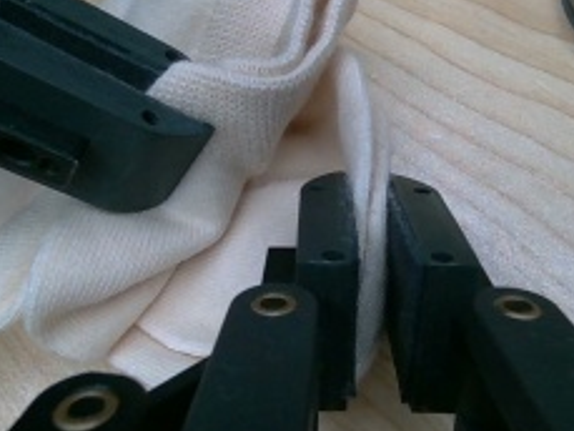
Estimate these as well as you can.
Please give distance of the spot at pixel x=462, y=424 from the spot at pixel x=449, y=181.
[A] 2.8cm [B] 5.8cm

[B]

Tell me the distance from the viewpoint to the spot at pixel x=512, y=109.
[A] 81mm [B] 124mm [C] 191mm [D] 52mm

[B]

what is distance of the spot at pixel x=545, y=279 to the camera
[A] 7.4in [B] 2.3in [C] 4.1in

[C]

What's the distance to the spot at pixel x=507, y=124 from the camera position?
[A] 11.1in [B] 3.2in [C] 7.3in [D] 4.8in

[D]

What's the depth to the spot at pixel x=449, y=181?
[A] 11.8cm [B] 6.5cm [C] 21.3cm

[A]

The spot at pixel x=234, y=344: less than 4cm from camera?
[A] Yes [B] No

[B]

